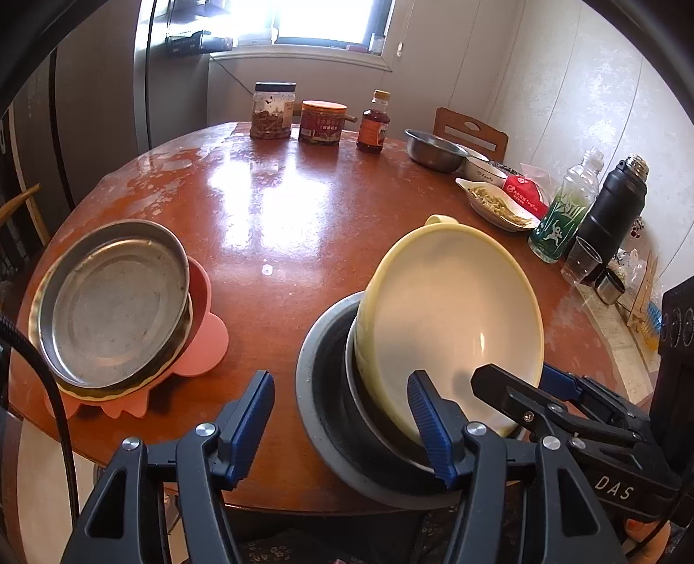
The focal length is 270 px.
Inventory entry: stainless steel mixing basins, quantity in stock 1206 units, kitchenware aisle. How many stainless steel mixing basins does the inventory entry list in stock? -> The entry lists 1206 units in stock.
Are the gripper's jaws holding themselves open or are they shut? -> The gripper is open.
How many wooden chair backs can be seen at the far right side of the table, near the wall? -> One
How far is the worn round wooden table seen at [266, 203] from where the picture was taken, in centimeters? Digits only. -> 33.7
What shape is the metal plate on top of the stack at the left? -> Round
